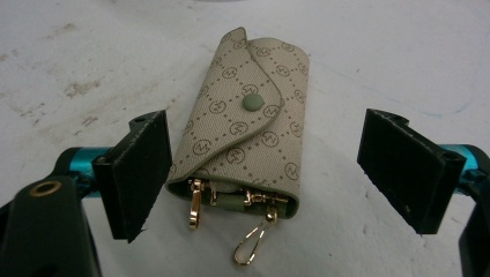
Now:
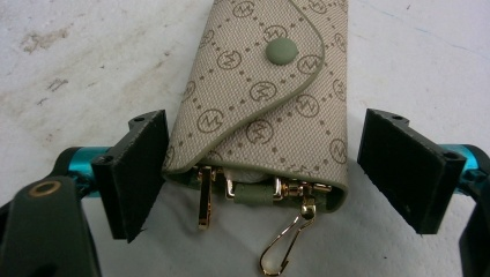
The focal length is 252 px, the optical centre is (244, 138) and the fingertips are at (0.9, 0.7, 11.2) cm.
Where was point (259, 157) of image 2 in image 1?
[234, 173]
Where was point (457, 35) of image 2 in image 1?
[393, 91]
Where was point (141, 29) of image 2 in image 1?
[155, 82]
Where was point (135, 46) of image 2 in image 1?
[150, 94]
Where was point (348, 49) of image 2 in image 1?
[308, 100]
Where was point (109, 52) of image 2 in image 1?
[130, 98]
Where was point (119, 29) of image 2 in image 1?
[139, 81]
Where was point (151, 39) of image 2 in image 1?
[162, 89]
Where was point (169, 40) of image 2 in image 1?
[175, 91]
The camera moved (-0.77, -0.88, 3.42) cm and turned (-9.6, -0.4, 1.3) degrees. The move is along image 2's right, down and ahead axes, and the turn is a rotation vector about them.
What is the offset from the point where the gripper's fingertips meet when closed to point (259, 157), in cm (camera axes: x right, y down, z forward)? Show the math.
Match in image 1: (234, 173)
Lens distortion: small
With the camera's turn undone = (234, 173) rotated by (9.6, 0.4, -1.3) degrees = (236, 131)
Disparity in y = 131 - 157 = -26 px
Pixels from centre = 131 - 138 = -7 px
Depth = (focal length * move down - pixels from centre * move ahead) / disparity = (252 * (-0.88) - (-7) * 3.42) / (-26) = (-221.76 - (-23.94)) / (-26) = -197.82 / (-26) = 7.6 cm
Right of the camera = (x - centre x) * depth / focal length = (259 - 244) * 7.6 / 252 = 0.5 cm
Down from the camera = (y - centre y) * depth / focal length = (157 - 138) * 7.6 / 252 = 0.6 cm
Offset = (right, down, depth) - fingertips = (0.5, 0.6, 7.6) - (0.9, 0.7, 11.2) = (-0.4, -0.1, -3.6) cm
Would the fingertips close on that exact spot? maybe
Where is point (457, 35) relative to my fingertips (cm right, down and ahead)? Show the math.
Match in image 1: (393, 91)
Lens distortion: small
With the camera's turn undone = (393, 91) rotated by (9.6, 0.4, -1.3) degrees = (401, 41)
Disparity in x = 401 - 457 = -56 px
Pixels from centre = 401 - 244 = 157 px
Depth = (focal length * move right - pixels from centre * move ahead) / disparity = (252 * (-0.77) - 157 * 3.42) / (-56) = (-194.04 - 536.94) / (-56) = -730.98 / (-56) = 13.1 cm
Right of the camera = (x - centre x) * depth / focal length = (457 - 244) * 13.1 / 252 = 11.1 cm
Down from the camera = (y - centre y) * depth / focal length = (35 - 138) * 13.1 / 252 = -5.4 cm
Offset = (right, down, depth) - fingertips = (11.1, -5.4, 13.1) - (0.9, 0.7, 11.2) = (10.2, -6.1, 1.9) cm
Would the fingertips close on that exact spot? no
